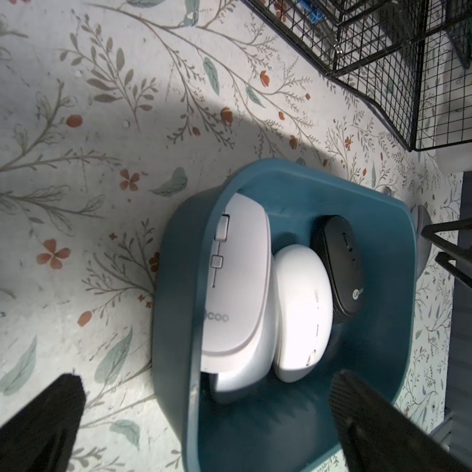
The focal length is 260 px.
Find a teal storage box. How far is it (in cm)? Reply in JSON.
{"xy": [273, 431], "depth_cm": 17.6}
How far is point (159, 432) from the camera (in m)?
0.17
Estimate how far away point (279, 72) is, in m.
0.22
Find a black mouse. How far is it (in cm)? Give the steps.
Location: (334, 241)
Endpoints: (325, 216), (355, 315)
Apparent size = sqrt((355 - 325)^2 + (315 - 216)^2) = 103 px
Physical size: about 9.0 cm
Distance = focal length * physical size / apparent size = 260 * 9.0 / 103 = 22.7 cm
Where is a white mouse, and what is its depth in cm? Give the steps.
Location: (299, 274)
Endpoints: (301, 245), (303, 376)
Apparent size = sqrt((303 - 301)^2 + (376 - 245)^2) = 131 px
Physical size: about 10.4 cm
Distance = focal length * physical size / apparent size = 260 * 10.4 / 131 = 20.6 cm
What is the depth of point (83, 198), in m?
0.14
